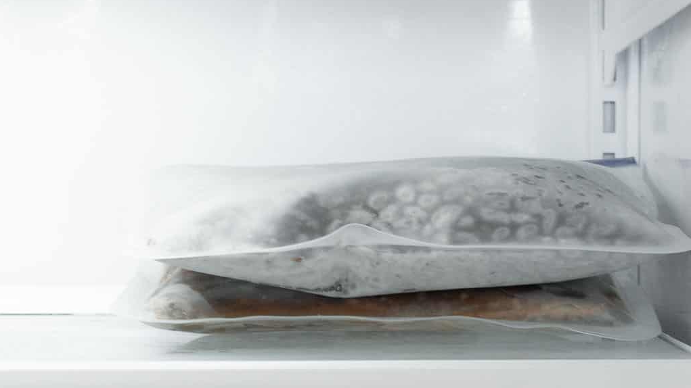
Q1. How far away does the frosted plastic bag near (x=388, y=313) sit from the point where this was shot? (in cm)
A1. 131.1 centimeters

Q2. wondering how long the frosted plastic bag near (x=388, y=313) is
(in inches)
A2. 12.8 inches

